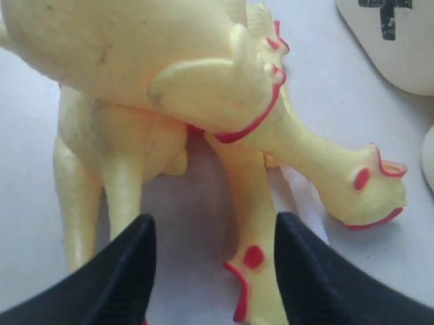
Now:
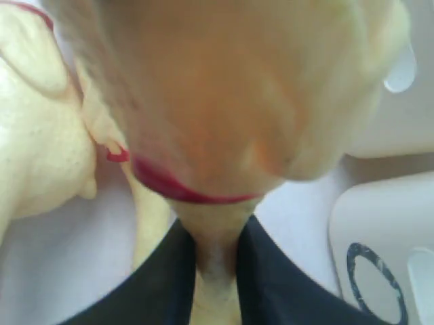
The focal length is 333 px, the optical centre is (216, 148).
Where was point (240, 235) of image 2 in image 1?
on the gripper
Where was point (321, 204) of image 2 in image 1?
[406, 149]
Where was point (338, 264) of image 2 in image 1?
out of view
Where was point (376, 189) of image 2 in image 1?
out of view
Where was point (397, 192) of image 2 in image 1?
out of view
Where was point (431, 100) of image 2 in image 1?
out of view
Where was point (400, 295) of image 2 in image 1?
out of view
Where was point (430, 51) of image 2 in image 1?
out of view
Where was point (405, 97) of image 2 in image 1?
out of view
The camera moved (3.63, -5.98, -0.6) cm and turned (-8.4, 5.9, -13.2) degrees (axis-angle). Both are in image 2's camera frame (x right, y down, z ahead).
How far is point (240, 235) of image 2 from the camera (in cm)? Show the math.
In image 1: it moves with the camera, so can't triangulate
Estimated depth ≈ 9.9 cm
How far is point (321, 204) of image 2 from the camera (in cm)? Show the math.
In image 1: (406, 149)
Lens distortion: small
Without the rotation = (406, 149) rotated by (8.4, -5.9, 13.2) degrees = (364, 139)
Disparity in y = 139 - 204 = -65 px
Pixels from centre = 139 - 148 = -9 px
Depth = (focal length · move down - pixels from centre · move ahead) / disparity = (333 · (-5.98) - (-9) · (-0.6)) / (-65) = (-1991.34 - 5.4) / (-65) = -1996.74 / (-65) = 30.7 cm
